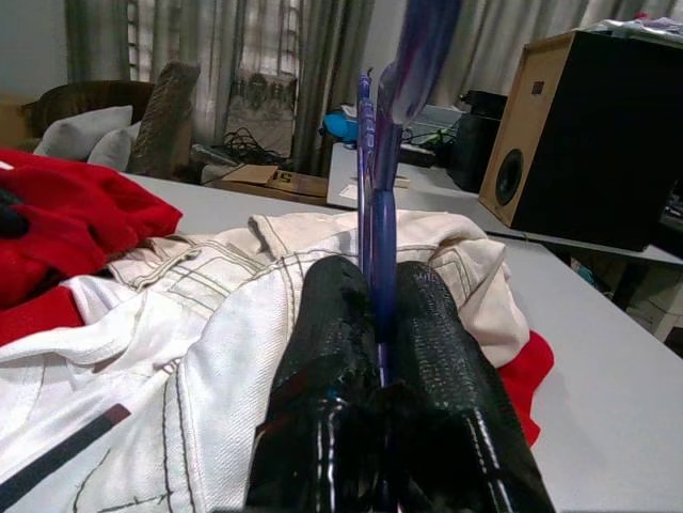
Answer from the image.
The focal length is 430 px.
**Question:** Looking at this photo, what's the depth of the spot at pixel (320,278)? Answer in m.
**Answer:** 0.086 m

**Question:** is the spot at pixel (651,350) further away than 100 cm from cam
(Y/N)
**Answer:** N

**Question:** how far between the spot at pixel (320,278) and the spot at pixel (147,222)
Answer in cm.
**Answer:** 32.0 cm

